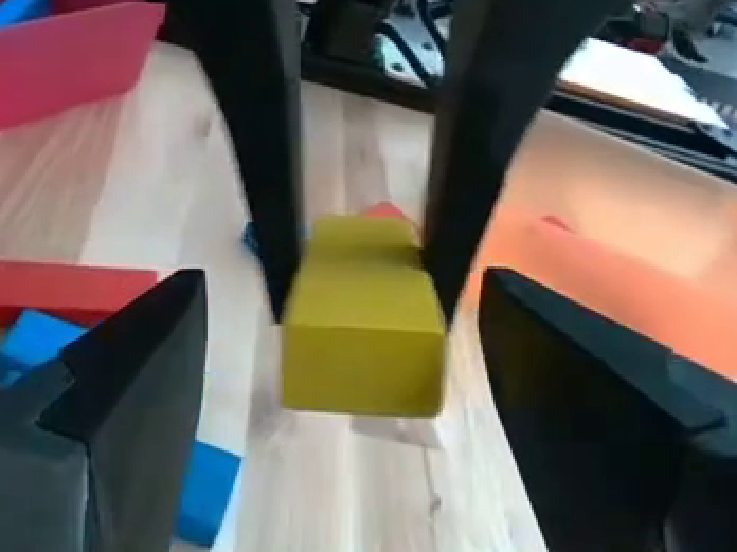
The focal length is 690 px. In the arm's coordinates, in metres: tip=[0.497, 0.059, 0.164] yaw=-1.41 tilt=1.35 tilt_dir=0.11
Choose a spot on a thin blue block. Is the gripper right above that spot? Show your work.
Thin blue block: at (34, 341)
Where the gripper would land: (343, 308)
Gap right in the image ≈ -0.071 m
Gap up in the image ≈ 0.102 m, ignoring height (the point only appears below the landing spot because of the viewpoint)
Image right, in the arm's axes = (cos(yaw), sin(yaw)) = (cos(-1.41), sin(-1.41)) = (0.160, -0.987)
Image up, in the arm's axes = (-sin(yaw), cos(yaw)) = (0.987, 0.160)
Move = gap right × image right + gap up × image up = -0.071 × (0.160, -0.987) + 0.102 × (0.987, 0.160) = (0.089, 0.086) m
Goal = tip + move = (0.497, 0.059) + (0.089, 0.086) = (0.586, 0.145) m
Length of the move = √(0.089² + 0.086²) = 0.124 m
Lined up (within 0.02 m)? 0.124 ≥ 0.02, so no
